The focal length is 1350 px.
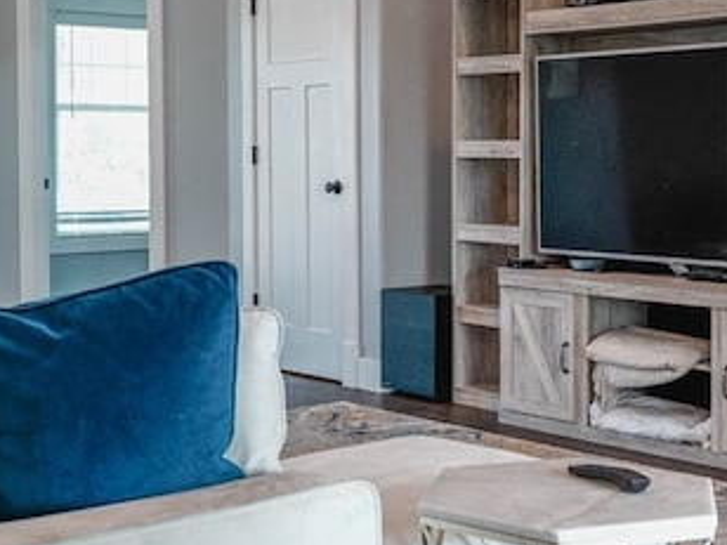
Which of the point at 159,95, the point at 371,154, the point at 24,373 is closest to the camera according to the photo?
the point at 24,373

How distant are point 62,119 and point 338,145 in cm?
243

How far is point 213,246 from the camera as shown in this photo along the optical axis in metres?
7.05

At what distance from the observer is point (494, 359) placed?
5.89 metres

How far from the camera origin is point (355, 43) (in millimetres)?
6049

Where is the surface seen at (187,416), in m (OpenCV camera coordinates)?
(-0.24, 0.20, 1.89)

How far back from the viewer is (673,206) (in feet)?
16.3

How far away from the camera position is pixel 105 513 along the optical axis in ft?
5.77

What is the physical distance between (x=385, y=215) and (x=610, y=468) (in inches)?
151

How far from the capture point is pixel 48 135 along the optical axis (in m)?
7.60

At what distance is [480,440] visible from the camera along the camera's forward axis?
5.02 metres

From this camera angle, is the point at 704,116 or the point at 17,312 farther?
the point at 704,116

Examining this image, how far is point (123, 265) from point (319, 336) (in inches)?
103

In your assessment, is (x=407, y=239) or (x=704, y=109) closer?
(x=704, y=109)

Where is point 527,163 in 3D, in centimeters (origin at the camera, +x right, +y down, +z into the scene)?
(66, -44, 544)

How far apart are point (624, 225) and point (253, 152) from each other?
2167 millimetres

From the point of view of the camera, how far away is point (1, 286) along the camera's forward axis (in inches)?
300

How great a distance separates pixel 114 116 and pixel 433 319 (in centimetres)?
326

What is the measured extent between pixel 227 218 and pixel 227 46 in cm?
89

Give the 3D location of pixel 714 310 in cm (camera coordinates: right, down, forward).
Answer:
(118, 12, 458)

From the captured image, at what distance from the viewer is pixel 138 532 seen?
171 cm

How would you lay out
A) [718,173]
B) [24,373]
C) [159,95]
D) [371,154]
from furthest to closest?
1. [159,95]
2. [371,154]
3. [718,173]
4. [24,373]

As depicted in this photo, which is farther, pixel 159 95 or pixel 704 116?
pixel 159 95
